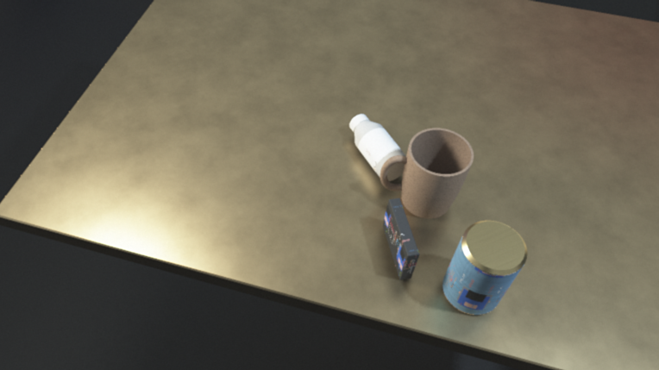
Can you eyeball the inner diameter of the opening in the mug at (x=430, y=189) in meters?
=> 0.078m.
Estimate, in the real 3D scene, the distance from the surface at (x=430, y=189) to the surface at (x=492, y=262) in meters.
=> 0.144m.
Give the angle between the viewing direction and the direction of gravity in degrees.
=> 38°.
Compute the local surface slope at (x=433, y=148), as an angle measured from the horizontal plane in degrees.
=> 88°.
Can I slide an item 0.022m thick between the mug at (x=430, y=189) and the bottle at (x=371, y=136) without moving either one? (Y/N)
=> N.
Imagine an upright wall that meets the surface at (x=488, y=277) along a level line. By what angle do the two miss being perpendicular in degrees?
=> 89°.
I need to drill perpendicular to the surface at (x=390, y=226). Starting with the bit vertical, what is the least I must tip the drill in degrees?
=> 90°.
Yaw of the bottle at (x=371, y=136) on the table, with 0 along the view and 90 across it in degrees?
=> 32°.
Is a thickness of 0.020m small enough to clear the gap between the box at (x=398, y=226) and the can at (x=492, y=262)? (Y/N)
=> Y.
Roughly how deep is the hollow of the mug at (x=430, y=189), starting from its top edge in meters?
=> 0.094m.
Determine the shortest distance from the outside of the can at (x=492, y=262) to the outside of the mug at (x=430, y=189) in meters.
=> 0.074m.
